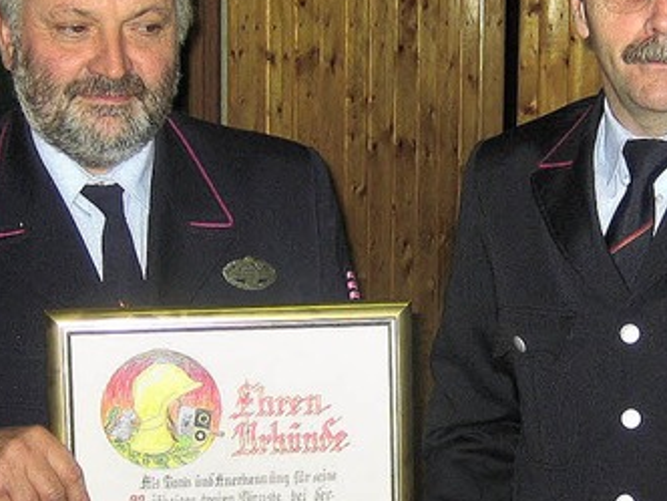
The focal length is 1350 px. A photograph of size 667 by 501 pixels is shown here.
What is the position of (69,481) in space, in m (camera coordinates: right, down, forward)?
(-0.27, 0.24, 1.40)

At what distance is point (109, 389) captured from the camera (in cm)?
141

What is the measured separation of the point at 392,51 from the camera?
4.98m

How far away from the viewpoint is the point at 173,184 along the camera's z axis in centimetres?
181

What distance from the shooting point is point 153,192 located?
1.79 m

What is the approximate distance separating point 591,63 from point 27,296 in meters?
3.31

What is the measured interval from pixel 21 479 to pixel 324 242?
62 cm

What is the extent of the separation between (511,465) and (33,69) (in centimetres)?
89

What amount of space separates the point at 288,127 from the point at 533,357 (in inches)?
108

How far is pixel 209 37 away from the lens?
4321 mm

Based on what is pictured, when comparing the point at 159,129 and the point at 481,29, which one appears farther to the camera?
the point at 481,29

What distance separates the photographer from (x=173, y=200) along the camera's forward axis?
5.89ft

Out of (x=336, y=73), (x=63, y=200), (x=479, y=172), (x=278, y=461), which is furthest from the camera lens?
(x=336, y=73)

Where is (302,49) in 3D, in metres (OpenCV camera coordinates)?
(-0.10, -0.68, 4.59)

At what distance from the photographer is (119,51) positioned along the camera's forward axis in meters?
1.69

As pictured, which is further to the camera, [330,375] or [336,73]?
[336,73]

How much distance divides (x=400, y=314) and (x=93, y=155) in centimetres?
51

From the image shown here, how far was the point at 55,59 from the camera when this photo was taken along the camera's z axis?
1.69 metres

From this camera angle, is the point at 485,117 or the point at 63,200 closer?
the point at 63,200

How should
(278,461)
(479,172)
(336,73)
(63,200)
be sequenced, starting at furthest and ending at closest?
(336,73), (479,172), (63,200), (278,461)

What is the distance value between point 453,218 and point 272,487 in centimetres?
387

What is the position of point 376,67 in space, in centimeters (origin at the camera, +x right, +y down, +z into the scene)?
(16, -66, 491)

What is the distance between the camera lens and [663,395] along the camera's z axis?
1793 millimetres
